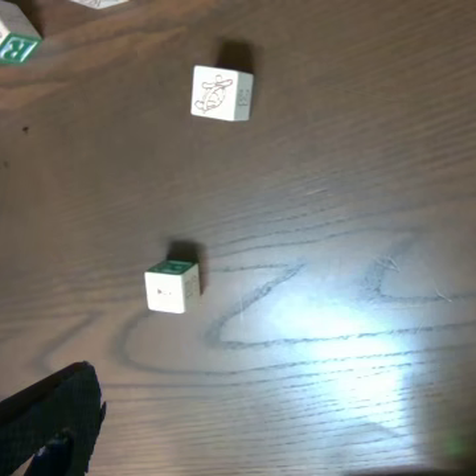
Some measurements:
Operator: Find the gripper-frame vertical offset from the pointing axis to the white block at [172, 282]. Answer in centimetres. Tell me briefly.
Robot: It's 8.9cm down.
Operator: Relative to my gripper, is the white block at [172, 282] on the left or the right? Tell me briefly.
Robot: Confirmed: left.
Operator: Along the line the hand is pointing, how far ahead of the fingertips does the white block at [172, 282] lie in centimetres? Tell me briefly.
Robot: 19.7cm forward.
